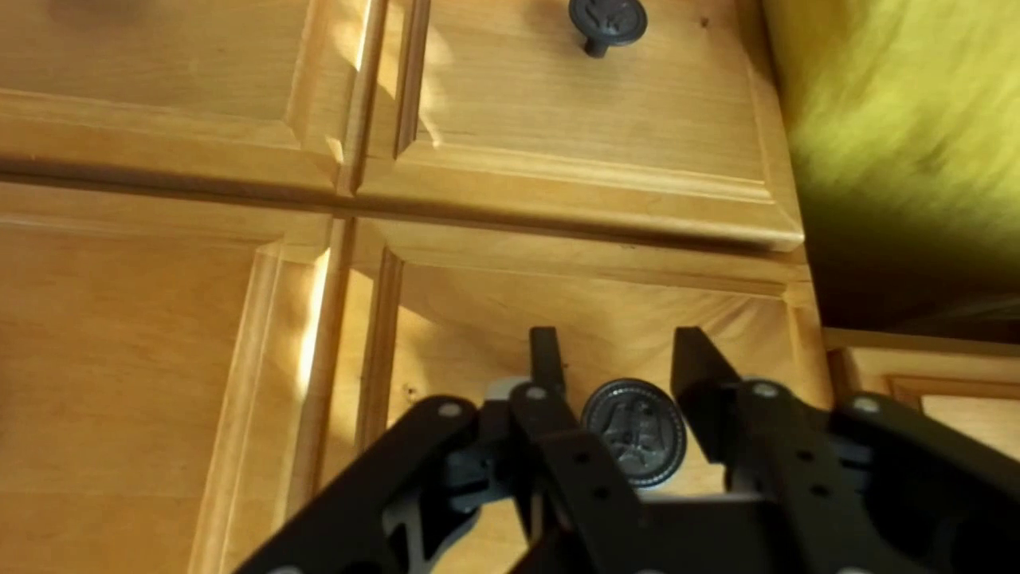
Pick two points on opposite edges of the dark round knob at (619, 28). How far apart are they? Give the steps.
Real span ≈ 2.6 cm
Opposite edges: (578, 28), (645, 28)
Span in pixels = 645 - 578 = 67 px
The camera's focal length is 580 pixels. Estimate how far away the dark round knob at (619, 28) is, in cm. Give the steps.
Distance from the camera = focal length · real span / span in pixels = 580 · 2.6 / 67 = 22.5 cm
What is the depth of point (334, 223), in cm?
20.1
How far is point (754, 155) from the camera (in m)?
0.236
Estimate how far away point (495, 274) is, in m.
0.197
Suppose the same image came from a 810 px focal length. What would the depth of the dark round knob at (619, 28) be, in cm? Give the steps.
Distance from the camera = focal length · real span / span in pixels = 810 · 2.6 / 67 = 31.4 cm
